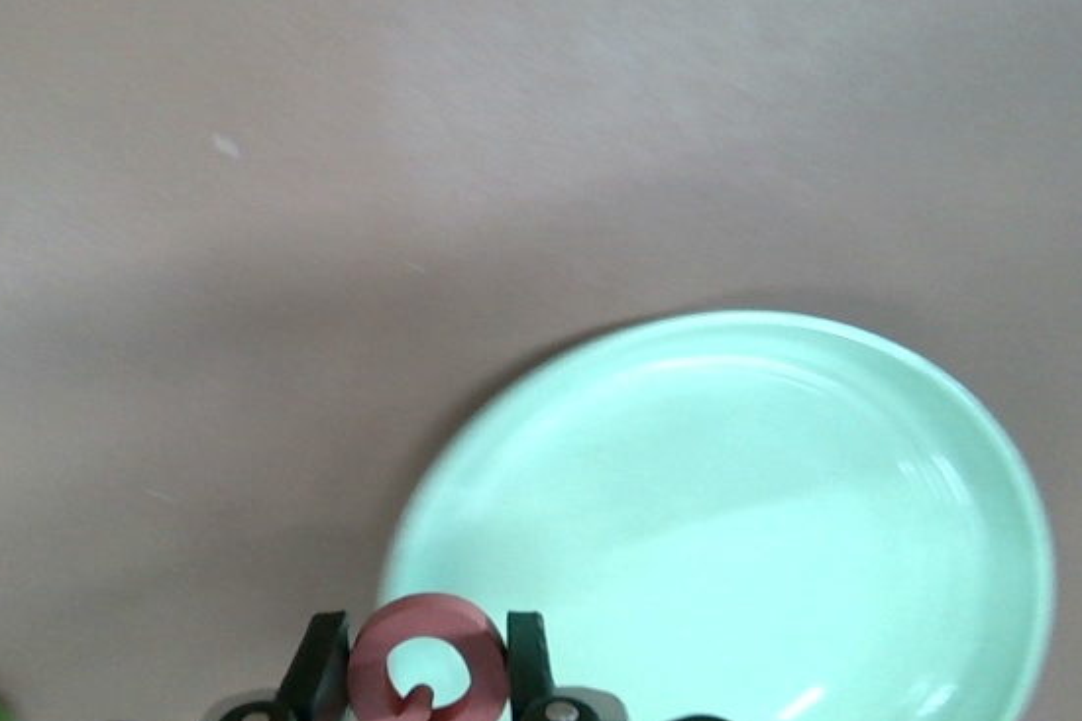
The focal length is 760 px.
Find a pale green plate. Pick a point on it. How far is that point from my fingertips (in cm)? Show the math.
Where the fingertips would meet: pixel (425, 653), depth ≈ 16.4 cm
Pale green plate: pixel (766, 525), depth ≈ 24.0 cm
Ahead = object depth - fingertip depth = 24.0 - 16.4 = 7.6 cm
Right of the fingertips ≈ 10.3 cm
Down from the fingertips ≈ -1.2 cm
Straight-line distance = √(ahead² + right² + down²) = √(7.6² + 10.3² + (-1.2)²) = 12.9 cm
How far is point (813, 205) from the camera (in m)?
0.22
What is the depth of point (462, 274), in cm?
22.4
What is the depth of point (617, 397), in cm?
22.8
